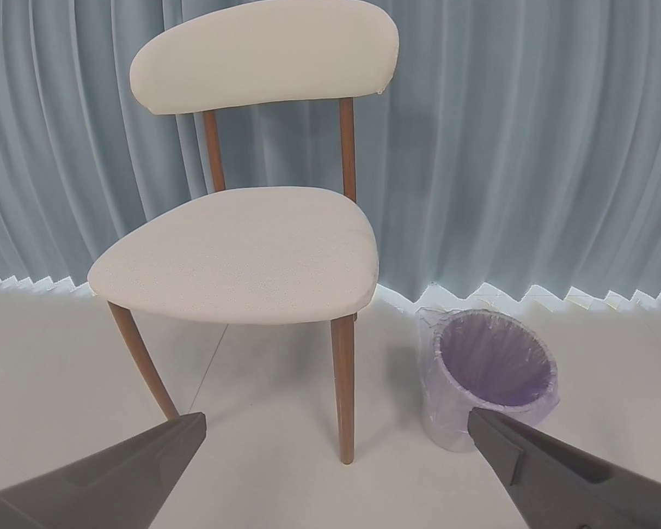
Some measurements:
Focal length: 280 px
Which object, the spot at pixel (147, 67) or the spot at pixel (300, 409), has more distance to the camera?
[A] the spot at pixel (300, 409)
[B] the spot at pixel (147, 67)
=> [A] the spot at pixel (300, 409)
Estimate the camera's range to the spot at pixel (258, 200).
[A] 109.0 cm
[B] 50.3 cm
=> [B] 50.3 cm
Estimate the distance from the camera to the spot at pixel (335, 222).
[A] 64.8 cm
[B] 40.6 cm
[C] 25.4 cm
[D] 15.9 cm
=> [B] 40.6 cm
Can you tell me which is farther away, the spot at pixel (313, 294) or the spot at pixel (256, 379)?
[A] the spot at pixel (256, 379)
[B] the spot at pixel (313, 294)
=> [A] the spot at pixel (256, 379)
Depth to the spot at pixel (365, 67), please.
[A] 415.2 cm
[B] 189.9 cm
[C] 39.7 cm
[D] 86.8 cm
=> [C] 39.7 cm
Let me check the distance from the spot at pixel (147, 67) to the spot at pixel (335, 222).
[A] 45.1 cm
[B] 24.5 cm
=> [A] 45.1 cm
